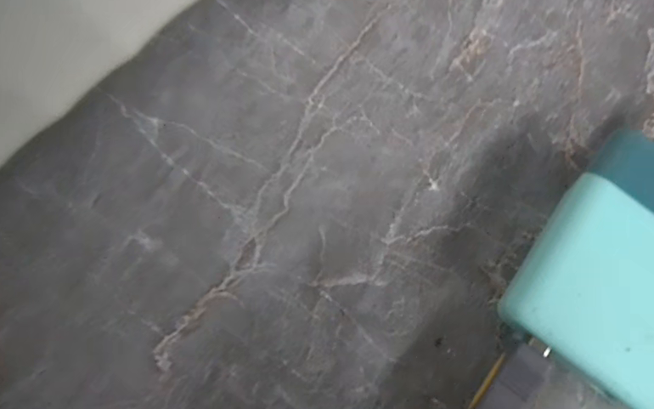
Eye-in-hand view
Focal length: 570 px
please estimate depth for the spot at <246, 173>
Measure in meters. 0.147 m.
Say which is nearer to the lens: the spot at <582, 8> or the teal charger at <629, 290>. The teal charger at <629, 290>.
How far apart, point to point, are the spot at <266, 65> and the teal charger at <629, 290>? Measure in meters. 0.100 m.
